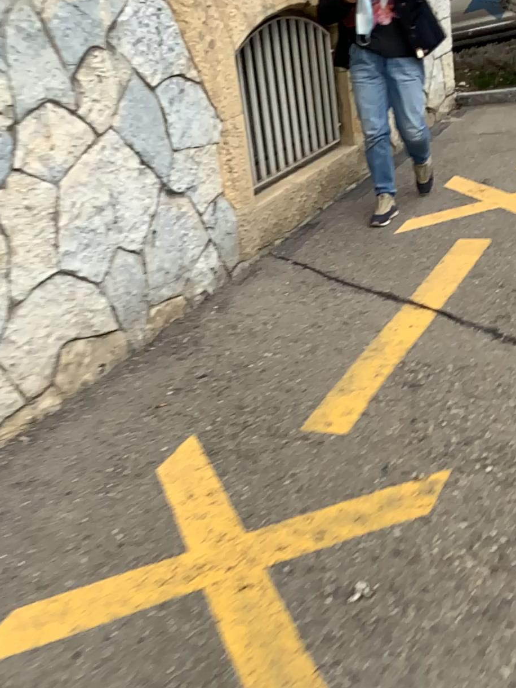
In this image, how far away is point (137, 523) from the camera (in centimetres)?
233

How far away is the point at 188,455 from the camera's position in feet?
8.42

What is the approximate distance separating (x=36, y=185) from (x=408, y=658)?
6.09 feet

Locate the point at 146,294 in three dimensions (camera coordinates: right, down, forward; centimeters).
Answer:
(-43, -19, 343)

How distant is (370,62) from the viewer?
13.8 feet

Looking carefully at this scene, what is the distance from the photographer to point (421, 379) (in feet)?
9.27

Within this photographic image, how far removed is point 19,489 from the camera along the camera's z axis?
8.32 ft

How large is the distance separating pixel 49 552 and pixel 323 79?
3.48 metres

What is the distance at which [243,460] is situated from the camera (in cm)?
254

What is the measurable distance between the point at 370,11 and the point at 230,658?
10.5ft

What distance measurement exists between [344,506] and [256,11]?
2.71 metres

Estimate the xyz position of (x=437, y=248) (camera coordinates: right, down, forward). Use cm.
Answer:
(80, -42, 399)

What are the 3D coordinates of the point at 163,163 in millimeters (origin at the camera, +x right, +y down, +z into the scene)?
(-373, -707, 3488)

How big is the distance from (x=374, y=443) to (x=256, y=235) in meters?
1.90

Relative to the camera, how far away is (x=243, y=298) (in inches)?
146

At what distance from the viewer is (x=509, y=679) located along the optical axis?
1677 millimetres

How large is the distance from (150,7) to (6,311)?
136 cm

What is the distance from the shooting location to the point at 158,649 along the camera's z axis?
1.89m
